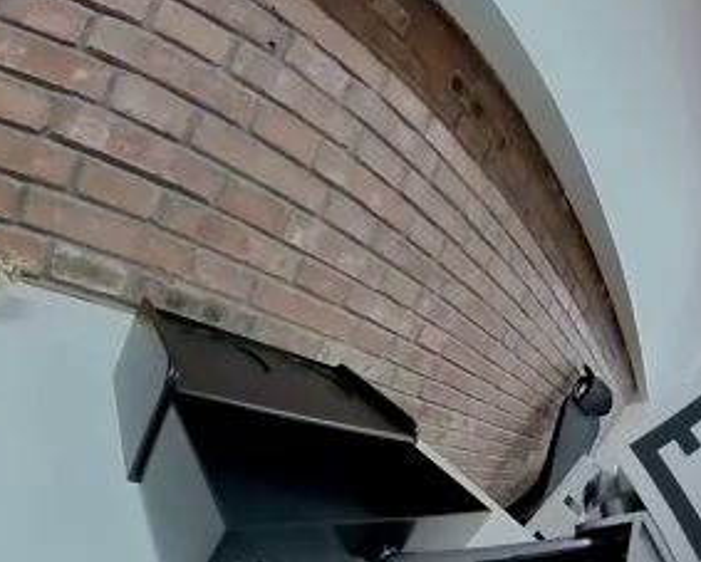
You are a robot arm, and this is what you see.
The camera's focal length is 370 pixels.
distance camera to the box at (258, 429):
22.5 cm
closer: the spot at (504, 172) or the spot at (125, 412):
the spot at (125, 412)
